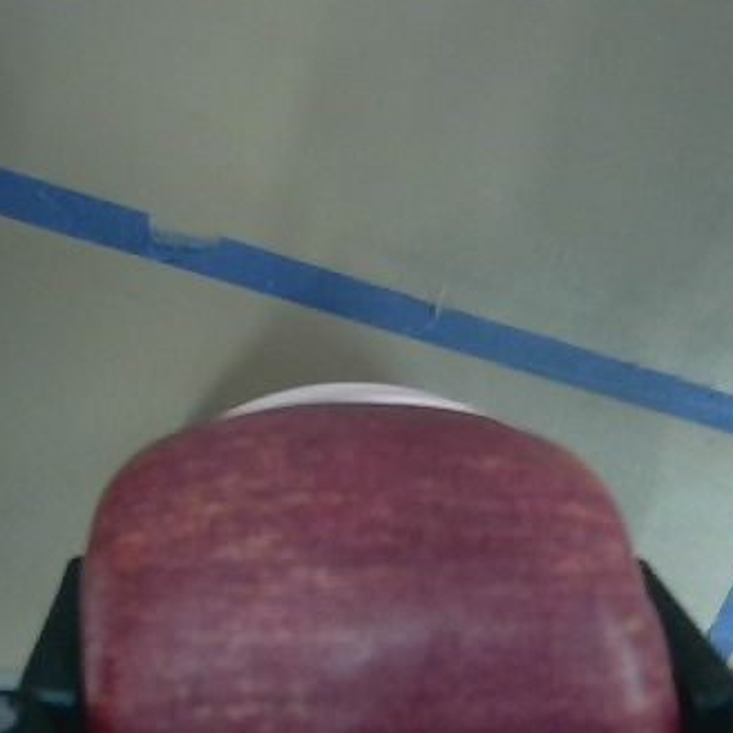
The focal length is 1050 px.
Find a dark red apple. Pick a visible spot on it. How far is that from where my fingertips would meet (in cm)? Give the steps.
Where the fingertips would meet: pixel (357, 612), depth ≈ 15.9 cm
Dark red apple: pixel (381, 673), depth ≈ 11.0 cm
Forward = object depth - fingertip depth = 11.0 - 15.9 = -4.9 cm
Right of the fingertips ≈ -0.1 cm
Down from the fingertips ≈ -0.5 cm
Total distance = sqrt(forward^2 + right^2 + down^2) = sqrt((-4.9)^2 + (-0.1)^2 + (-0.5)^2) = 4.9 cm
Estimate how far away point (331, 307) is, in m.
0.246
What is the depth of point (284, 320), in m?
0.245
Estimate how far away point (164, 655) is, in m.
0.111
